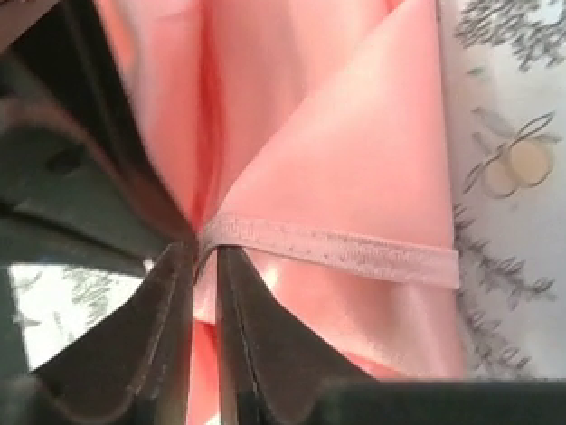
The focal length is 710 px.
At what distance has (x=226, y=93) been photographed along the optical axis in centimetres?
20.6

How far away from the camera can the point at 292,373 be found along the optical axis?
82mm

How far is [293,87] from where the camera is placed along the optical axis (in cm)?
18.8

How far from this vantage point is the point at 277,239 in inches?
5.84

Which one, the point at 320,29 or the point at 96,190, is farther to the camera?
the point at 320,29

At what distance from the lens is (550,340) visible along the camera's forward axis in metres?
0.161

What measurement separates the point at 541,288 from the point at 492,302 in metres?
0.012

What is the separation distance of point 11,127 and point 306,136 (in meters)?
0.077

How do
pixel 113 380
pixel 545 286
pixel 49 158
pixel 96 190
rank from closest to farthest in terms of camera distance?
pixel 113 380 → pixel 49 158 → pixel 96 190 → pixel 545 286

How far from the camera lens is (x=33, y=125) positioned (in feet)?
0.325

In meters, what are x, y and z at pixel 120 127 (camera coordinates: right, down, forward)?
(-0.040, -0.021, 0.172)

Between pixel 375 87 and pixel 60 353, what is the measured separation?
0.096 meters

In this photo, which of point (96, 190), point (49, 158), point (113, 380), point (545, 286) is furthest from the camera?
point (545, 286)

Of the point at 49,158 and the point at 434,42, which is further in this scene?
the point at 434,42

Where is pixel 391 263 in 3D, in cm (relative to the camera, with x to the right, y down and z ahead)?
(2.3, 1.0, 15.4)

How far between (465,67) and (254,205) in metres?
0.058

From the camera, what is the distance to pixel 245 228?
14.8 cm

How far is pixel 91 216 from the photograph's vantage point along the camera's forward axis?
0.146m

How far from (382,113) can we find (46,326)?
0.229m

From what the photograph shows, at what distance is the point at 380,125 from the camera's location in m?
0.156

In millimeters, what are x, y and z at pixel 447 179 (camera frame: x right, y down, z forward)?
(37, -8, 164)

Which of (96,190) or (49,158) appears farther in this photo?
(96,190)

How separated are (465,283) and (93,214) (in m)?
0.088
